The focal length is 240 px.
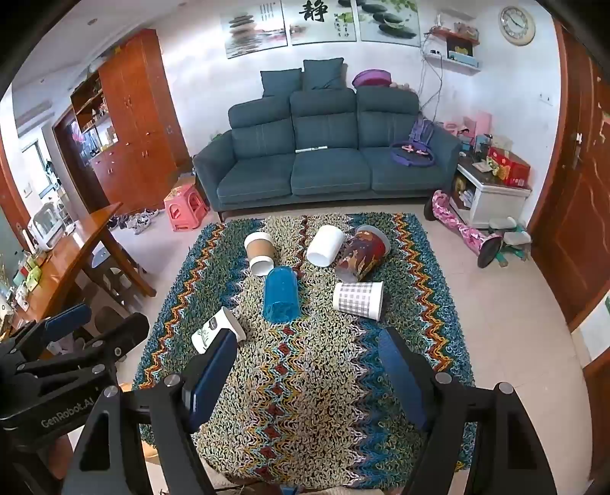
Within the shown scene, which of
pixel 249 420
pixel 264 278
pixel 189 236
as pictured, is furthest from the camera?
pixel 189 236

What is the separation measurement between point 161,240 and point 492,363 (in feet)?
8.498

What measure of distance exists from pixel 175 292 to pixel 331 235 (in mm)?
399

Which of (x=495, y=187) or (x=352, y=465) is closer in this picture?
(x=352, y=465)

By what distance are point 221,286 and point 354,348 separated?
12.55 inches

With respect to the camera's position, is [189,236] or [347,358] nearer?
[347,358]

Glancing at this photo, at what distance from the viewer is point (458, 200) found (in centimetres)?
155.7

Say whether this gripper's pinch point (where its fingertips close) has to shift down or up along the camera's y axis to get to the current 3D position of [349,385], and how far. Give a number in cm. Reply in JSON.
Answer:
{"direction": "down", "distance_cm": 14.6}

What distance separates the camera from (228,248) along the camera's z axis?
0.601 meters

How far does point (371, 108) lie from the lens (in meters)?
1.585

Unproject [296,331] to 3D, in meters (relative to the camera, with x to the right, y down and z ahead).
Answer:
(-0.022, 0.111, 0.412)

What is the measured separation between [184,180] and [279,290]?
2.091m

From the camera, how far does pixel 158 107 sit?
4.913 ft

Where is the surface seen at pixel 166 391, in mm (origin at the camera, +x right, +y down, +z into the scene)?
(-53, 46, 67)

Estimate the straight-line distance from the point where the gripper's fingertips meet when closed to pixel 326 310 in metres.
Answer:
0.311

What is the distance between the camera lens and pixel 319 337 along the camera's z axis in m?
0.400

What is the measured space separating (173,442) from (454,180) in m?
2.148

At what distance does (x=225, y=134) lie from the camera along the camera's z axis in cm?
182.9

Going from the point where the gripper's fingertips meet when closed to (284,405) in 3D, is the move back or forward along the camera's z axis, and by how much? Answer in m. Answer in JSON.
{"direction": "forward", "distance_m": 0.190}

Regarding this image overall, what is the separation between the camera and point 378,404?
0.304 meters

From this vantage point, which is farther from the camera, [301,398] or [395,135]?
[395,135]

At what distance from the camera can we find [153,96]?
1.382 metres

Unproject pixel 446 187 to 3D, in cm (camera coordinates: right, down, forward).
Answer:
(102.5, -60.6, 146.9)

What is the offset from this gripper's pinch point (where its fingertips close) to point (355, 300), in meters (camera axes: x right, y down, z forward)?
(0.077, 0.016, 0.254)

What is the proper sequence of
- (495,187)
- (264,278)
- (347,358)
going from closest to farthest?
(347,358), (264,278), (495,187)

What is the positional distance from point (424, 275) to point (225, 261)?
470 mm

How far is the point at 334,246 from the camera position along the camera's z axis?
19.67 inches
